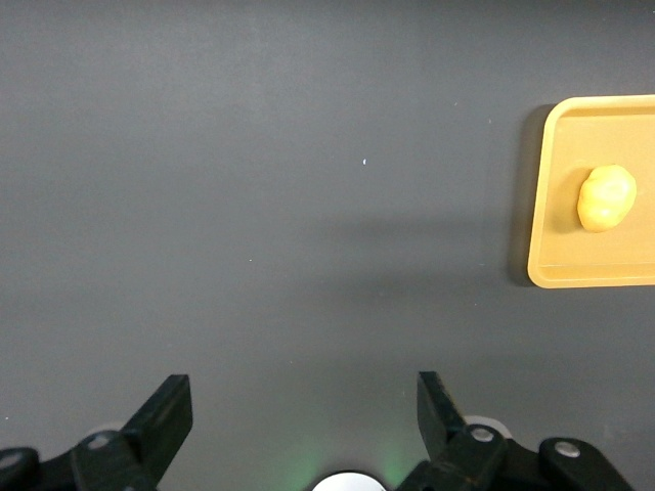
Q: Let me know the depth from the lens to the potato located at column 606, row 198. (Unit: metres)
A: It's about 0.513 m away.
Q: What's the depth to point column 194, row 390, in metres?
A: 0.660 m.
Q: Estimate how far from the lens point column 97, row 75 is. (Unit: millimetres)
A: That's 517 mm.
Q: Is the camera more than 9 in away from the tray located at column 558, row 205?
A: Yes.
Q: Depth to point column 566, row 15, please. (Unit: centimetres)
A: Roughly 50.2 cm from the viewpoint.
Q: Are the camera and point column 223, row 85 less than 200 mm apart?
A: No.
